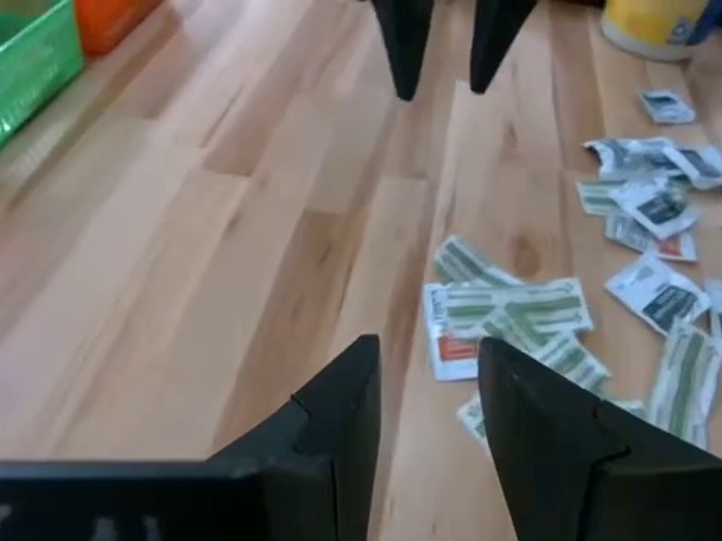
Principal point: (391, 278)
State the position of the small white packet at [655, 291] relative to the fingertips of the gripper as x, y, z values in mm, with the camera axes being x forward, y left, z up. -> 200, -157, 11
